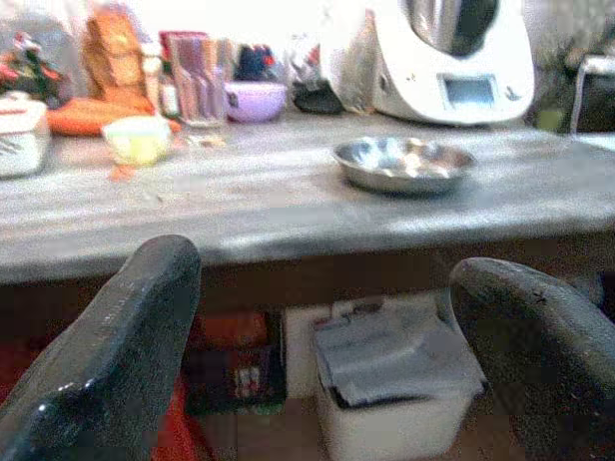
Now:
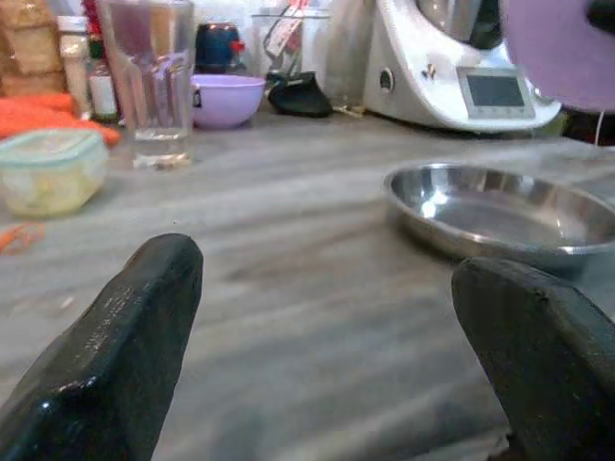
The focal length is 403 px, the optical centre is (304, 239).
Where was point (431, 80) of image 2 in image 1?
[413, 84]
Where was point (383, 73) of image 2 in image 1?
[382, 79]
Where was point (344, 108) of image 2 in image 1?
[358, 108]
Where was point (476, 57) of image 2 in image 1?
[456, 65]
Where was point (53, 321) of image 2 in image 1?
[141, 202]
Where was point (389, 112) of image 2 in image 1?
[388, 110]
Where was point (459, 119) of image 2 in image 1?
[434, 113]
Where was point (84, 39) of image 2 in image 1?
[158, 60]
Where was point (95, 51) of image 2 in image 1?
[165, 69]
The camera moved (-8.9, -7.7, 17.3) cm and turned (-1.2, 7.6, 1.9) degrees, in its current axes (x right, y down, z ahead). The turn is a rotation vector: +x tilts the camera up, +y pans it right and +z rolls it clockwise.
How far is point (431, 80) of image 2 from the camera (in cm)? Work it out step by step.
Match in image 1: (413, 84)
Lens distortion: small
Without the rotation = (413, 84) rotated by (1.2, -7.6, -1.9) degrees = (353, 76)
Shift in x = 353 − 431 = -78 px
Pixels from centre = 353 − 304 = 49 px
Depth = (focal length × move right − pixels from centre × move ahead) / shift = (403 × (-8.9) − 49 × 17.3) / (-78) = (-3586.7 − 847.7) / (-78) = -4434.4 / (-78) = 56.9 cm
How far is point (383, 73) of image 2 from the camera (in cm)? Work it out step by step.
Match in image 1: (382, 79)
Lens distortion: small
Without the rotation = (382, 79) rotated by (1.2, -7.6, -1.9) degrees = (323, 70)
Shift in x = 323 − 383 = -60 px
Pixels from centre = 323 − 304 = 19 px
Depth = (focal length × move right − pixels from centre × move ahead) / shift = (403 × (-8.9) − 19 × 17.3) / (-60) = (-3586.7 − 328.7) / (-60) = -3915.4 / (-60) = 65.3 cm
